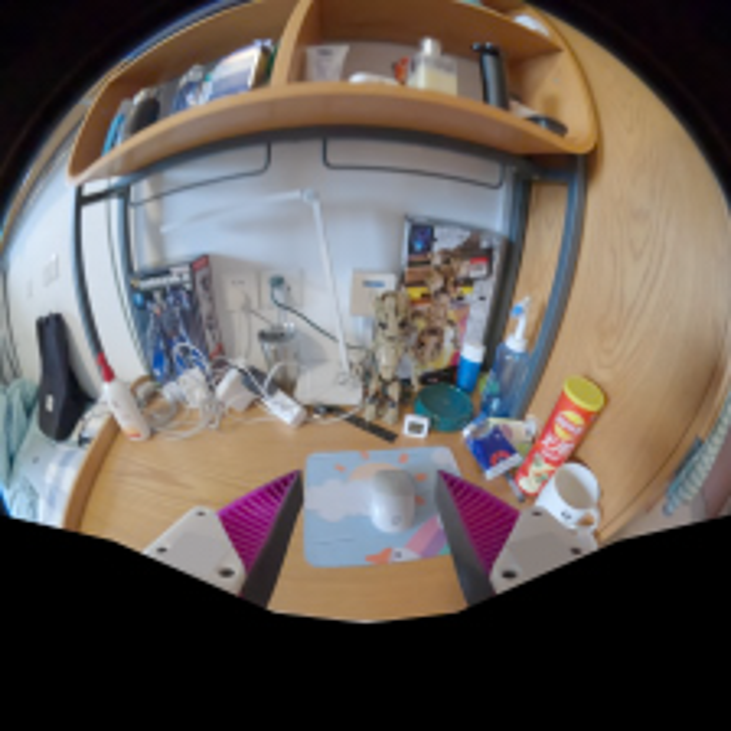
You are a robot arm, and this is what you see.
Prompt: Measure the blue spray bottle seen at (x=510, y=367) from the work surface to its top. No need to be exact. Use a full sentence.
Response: In this pose, the height of the blue spray bottle seen at (x=510, y=367) is 18 centimeters.

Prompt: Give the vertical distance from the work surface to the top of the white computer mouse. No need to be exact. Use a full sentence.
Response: The top of the white computer mouse is 4 centimeters above the work surface.

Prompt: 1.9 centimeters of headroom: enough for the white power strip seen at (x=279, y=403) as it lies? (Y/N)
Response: N.

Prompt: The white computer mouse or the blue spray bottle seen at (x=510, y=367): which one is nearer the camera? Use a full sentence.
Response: In the comparison between the white computer mouse and the blue spray bottle seen at (x=510, y=367), the closer to the camera is the white computer mouse.

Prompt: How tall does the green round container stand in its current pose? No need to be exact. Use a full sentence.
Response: As it sits, the green round container is 4 centimeters tall.

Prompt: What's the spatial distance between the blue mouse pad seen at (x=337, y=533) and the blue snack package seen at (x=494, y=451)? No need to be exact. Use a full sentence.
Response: The distance of the blue mouse pad seen at (x=337, y=533) from the blue snack package seen at (x=494, y=451) is about 30 centimeters.

